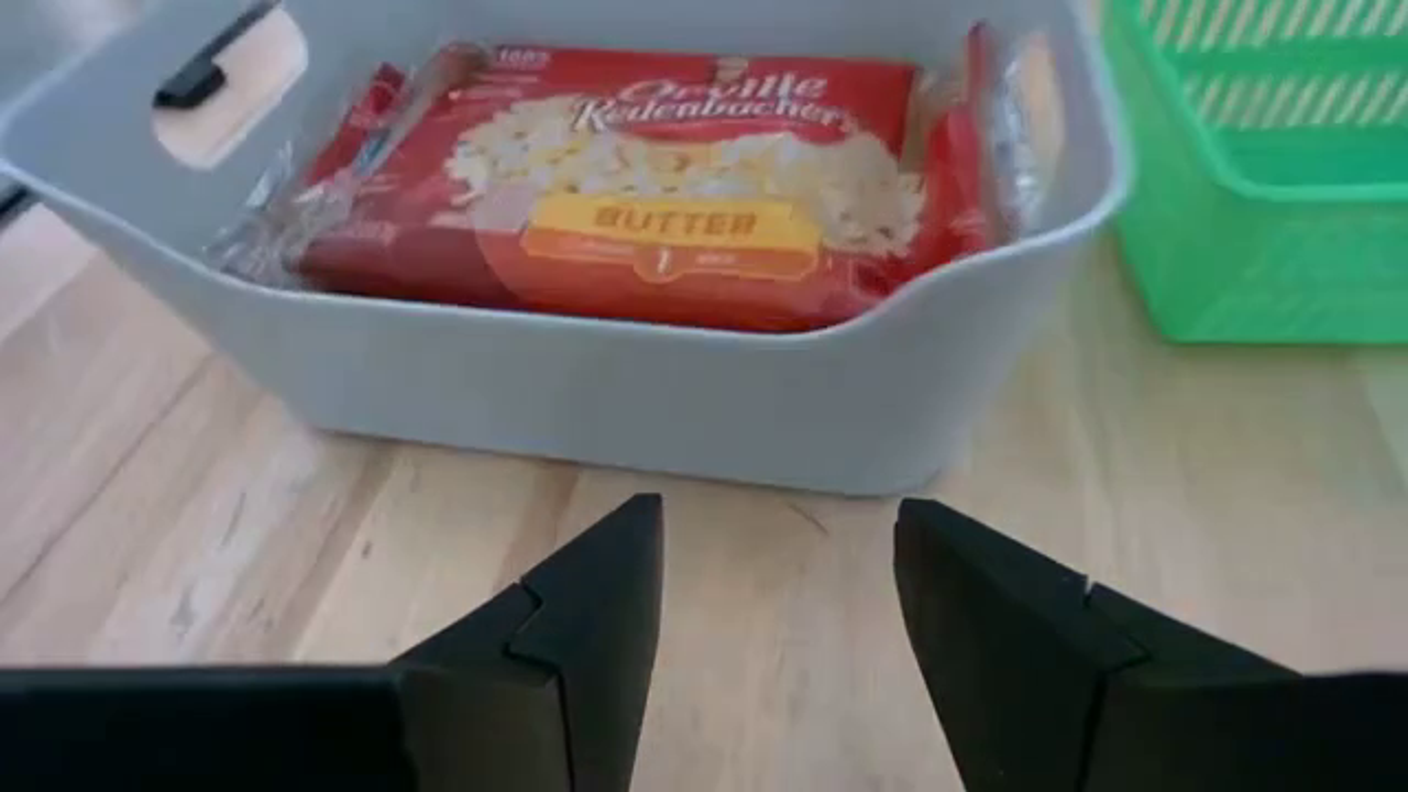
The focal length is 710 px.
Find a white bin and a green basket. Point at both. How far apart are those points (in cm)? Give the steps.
White bin: at (832, 410), depth ≈ 13.0 cm
Green basket: at (1263, 80), depth ≈ 21.4 cm
Difference in the image plane ≈ 17.8 cm
Depth difference = 21.4 - 13.0 = 8.4 cm
Straight-line distance = √(difference in the image plane² + depth difference²) = √(17.8² + 8.4²) = 19.7 cm
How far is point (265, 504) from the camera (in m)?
0.172
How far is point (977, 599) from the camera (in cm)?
7.8
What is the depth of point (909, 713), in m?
0.135
